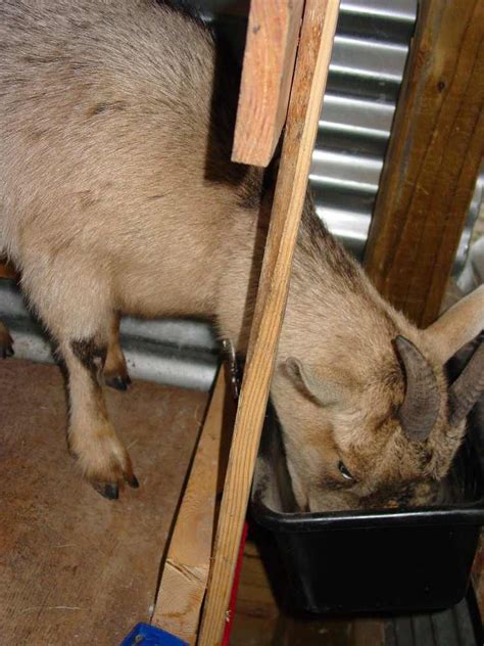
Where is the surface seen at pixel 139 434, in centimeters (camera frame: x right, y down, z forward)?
(-49, 53, 341)

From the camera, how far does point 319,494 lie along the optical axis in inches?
106

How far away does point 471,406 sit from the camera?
8.07ft

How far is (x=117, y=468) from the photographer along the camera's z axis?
123 inches

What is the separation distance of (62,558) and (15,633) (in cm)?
33

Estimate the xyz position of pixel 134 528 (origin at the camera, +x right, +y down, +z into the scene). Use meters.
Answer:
(-0.44, 0.84, 2.92)

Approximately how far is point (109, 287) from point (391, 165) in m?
1.33

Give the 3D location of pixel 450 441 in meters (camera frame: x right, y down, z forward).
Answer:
(0.73, 0.41, 2.52)

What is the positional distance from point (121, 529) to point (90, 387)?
2.12ft

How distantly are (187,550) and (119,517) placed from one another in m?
0.56

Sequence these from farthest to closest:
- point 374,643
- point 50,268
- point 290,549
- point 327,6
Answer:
point 374,643
point 50,268
point 290,549
point 327,6

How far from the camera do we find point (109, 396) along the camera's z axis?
3658 millimetres

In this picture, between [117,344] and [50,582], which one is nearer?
[50,582]

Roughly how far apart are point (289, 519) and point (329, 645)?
2581mm

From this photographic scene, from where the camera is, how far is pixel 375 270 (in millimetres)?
3412

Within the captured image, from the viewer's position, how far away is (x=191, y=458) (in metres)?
3.30

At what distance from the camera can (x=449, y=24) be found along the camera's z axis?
8.61 feet

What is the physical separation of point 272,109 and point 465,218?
2144 mm

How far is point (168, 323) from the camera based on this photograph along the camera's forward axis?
156 inches

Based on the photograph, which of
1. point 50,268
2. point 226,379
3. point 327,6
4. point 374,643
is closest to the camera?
point 327,6

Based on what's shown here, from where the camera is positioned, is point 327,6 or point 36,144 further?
point 36,144

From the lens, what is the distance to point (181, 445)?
337 centimetres
